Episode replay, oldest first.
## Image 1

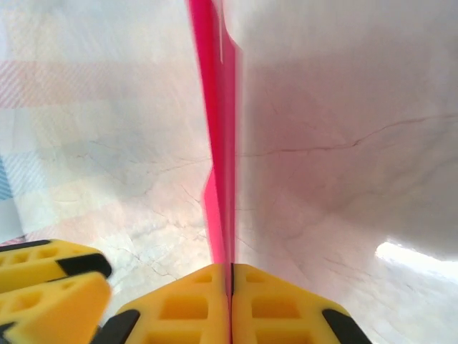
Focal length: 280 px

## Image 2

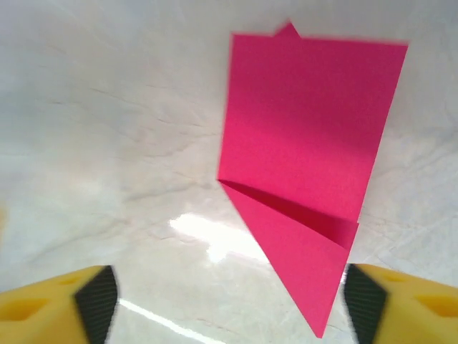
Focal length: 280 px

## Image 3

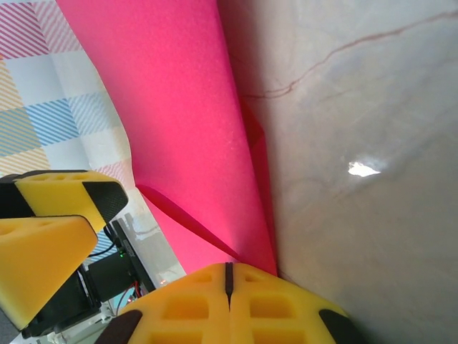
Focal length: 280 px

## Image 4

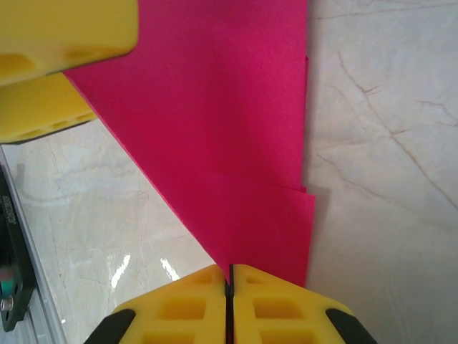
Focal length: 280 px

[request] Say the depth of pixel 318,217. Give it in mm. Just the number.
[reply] 88
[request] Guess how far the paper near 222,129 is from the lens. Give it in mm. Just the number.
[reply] 105
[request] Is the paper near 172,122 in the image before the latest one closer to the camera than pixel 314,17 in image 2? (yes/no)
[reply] Yes.
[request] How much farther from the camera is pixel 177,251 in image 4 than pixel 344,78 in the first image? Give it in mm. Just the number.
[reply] 33
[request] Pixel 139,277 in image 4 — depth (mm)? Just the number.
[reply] 147
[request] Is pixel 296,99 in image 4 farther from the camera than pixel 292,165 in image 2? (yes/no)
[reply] No.
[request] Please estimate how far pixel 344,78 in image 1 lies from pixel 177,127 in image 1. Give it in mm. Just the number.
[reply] 94
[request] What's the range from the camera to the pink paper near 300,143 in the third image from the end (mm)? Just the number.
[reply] 179
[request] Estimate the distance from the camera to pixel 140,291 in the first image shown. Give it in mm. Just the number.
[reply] 254
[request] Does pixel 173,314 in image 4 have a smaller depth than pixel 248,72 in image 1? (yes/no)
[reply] Yes.
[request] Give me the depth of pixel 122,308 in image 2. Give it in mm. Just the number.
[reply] 246
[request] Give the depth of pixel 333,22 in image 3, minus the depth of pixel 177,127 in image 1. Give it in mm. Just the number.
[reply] -119
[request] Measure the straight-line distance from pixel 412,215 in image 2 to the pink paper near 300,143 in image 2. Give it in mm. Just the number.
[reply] 80
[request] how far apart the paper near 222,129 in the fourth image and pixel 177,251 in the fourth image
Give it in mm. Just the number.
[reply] 61
